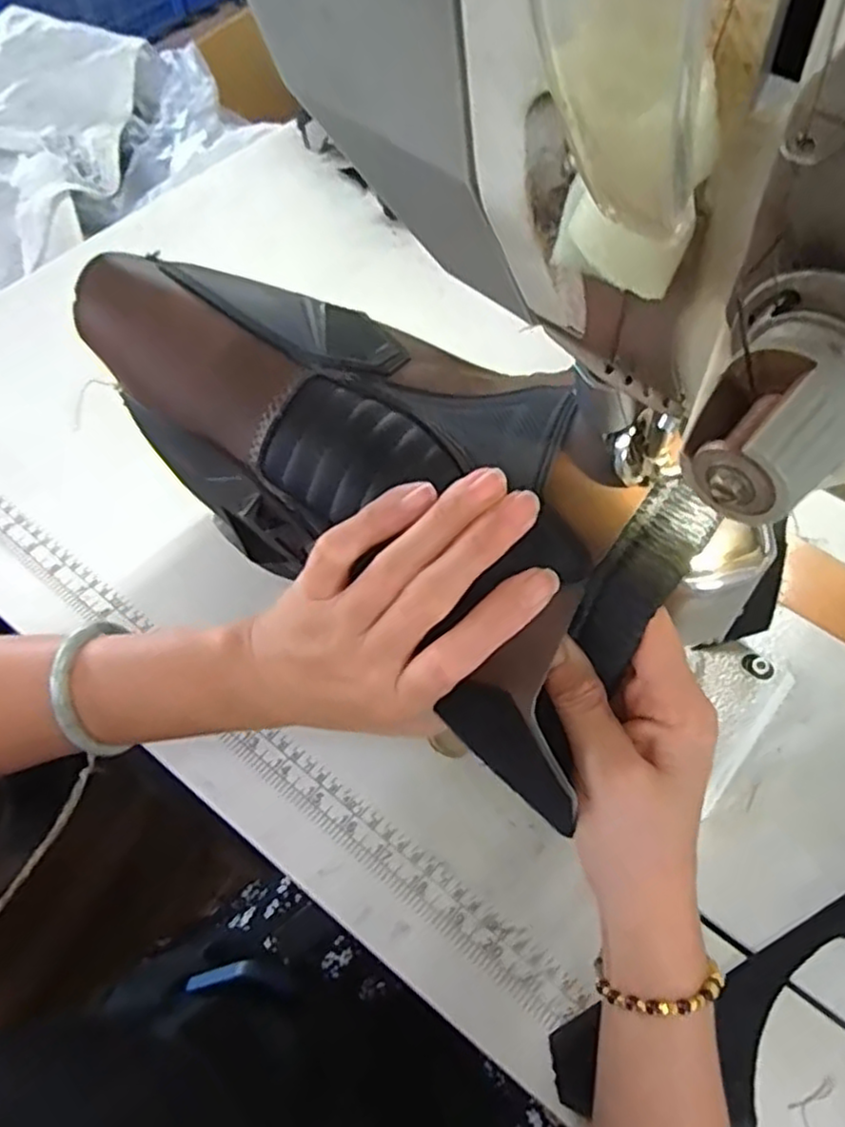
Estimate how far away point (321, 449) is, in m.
0.227
